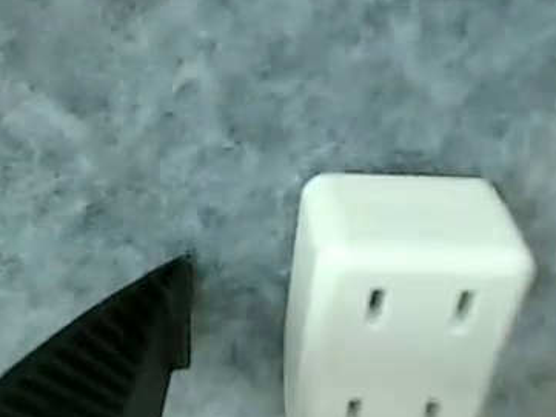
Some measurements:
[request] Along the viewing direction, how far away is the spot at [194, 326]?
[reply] approx. 0.121 metres
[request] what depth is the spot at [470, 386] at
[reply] approx. 0.103 metres
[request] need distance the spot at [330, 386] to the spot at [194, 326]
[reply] approx. 0.029 metres
